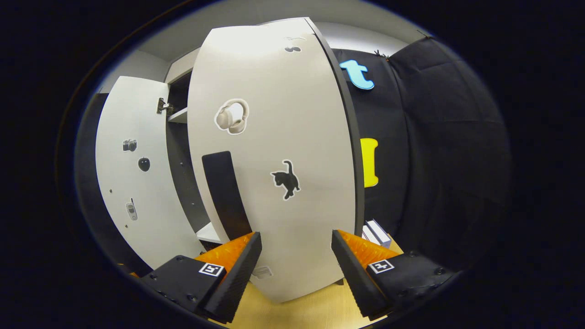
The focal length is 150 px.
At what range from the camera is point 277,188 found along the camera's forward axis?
245 mm

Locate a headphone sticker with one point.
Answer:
[232,116]

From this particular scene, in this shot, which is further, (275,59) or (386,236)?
(386,236)

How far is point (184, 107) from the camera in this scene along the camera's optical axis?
0.374 metres

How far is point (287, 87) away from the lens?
0.220 meters

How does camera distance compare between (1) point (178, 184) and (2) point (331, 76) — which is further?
(1) point (178, 184)

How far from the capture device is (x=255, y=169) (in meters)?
0.237

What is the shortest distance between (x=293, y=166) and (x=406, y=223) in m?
1.007

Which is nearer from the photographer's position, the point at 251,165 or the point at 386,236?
the point at 251,165

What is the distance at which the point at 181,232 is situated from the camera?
0.298 meters

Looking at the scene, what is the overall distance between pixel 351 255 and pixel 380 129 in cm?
79.7

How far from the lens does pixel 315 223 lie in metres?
0.261

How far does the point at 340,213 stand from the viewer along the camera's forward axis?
261 mm

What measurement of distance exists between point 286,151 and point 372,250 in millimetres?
198

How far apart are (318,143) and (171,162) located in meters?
0.425

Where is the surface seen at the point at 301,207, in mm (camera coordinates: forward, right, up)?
(253, 14, -80)

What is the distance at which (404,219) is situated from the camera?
73.1 centimetres

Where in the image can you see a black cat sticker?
[286,179]

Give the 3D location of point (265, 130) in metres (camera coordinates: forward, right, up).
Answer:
(0.229, -0.046, 0.070)
